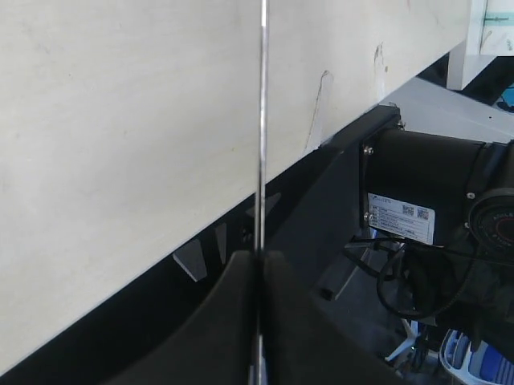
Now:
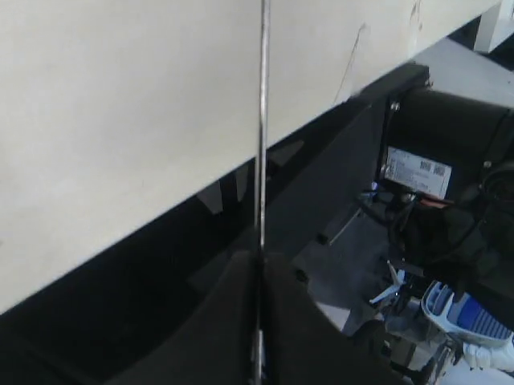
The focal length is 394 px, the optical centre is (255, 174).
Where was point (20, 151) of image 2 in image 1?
out of view
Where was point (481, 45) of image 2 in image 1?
[453, 82]
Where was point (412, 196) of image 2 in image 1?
[401, 244]
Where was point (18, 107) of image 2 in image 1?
out of view
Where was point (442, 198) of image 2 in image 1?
[430, 244]
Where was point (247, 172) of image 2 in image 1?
[226, 231]
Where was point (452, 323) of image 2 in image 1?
[475, 376]
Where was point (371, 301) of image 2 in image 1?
[387, 358]
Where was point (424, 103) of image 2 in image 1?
[398, 144]
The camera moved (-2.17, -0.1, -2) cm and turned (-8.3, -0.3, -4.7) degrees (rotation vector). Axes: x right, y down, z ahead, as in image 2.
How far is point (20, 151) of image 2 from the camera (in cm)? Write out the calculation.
Match in image 1: out of view, so can't triangulate
Depth: about 15.5 cm
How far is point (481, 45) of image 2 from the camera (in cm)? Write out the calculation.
Match in image 1: (453, 82)
Lens distortion: small
With the camera's turn undone = (453, 82) rotated by (8.3, 0.3, 4.7) degrees = (474, 37)
Parallax in y = 37 - 45 = -8 px, too small to triangulate
Depth: about 62.6 cm
